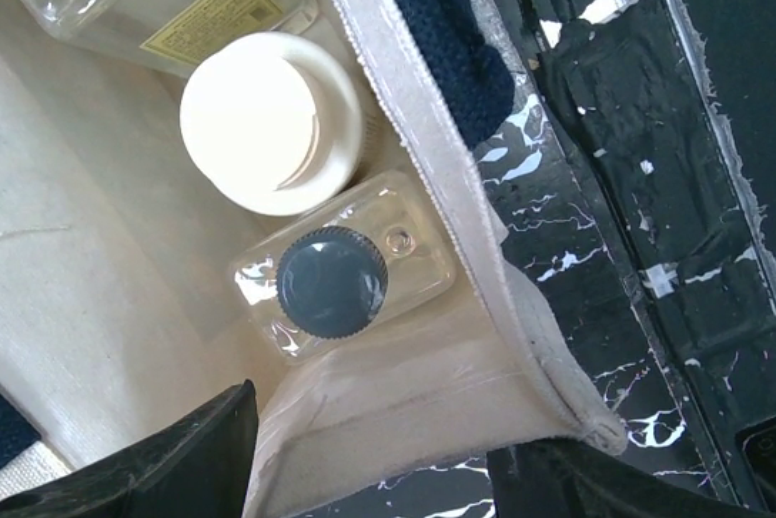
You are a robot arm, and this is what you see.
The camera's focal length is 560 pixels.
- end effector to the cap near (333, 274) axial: 45mm
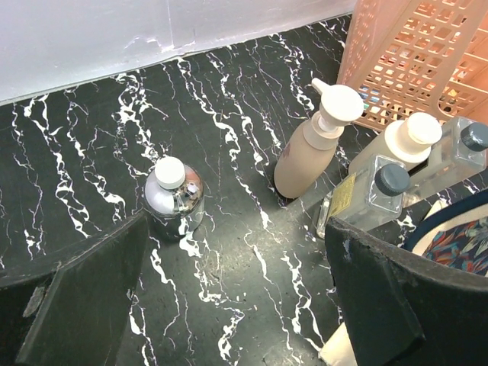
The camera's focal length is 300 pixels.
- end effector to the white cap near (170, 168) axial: 134mm
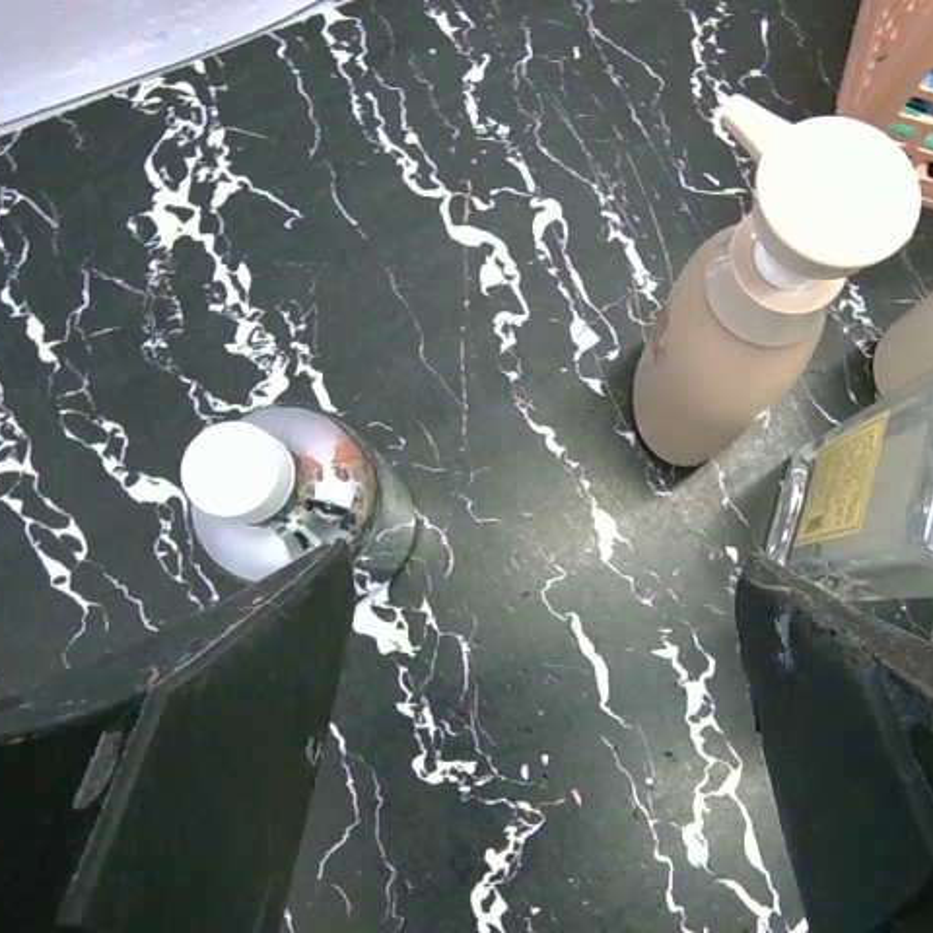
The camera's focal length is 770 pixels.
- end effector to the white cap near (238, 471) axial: 70mm
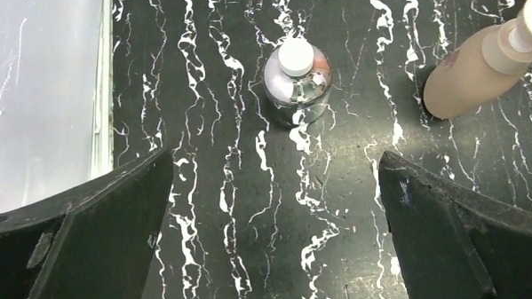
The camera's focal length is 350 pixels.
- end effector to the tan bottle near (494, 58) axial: 156mm
